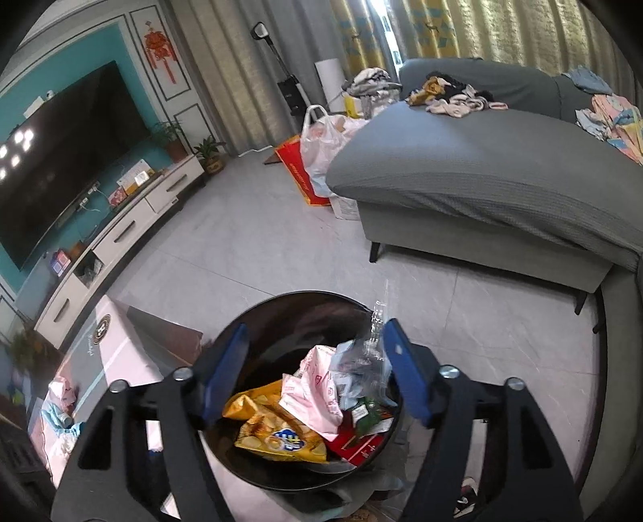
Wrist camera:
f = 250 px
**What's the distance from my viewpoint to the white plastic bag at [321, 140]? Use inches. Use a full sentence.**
The range from the camera to the white plastic bag at [321, 140] is 31.2 inches.

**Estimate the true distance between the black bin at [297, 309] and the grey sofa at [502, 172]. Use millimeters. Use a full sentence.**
As the crow flies, the black bin at [297, 309] to the grey sofa at [502, 172] is 448 millimeters.

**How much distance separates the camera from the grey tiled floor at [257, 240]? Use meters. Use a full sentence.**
From the lens, the grey tiled floor at [257, 240] is about 1.164 meters away.

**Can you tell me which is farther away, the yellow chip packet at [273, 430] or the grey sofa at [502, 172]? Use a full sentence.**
Between the yellow chip packet at [273, 430] and the grey sofa at [502, 172], the one lying at greater depth is the grey sofa.

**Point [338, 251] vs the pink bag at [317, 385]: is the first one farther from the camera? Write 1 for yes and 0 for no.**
1

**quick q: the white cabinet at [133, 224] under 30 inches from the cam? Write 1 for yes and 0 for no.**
0

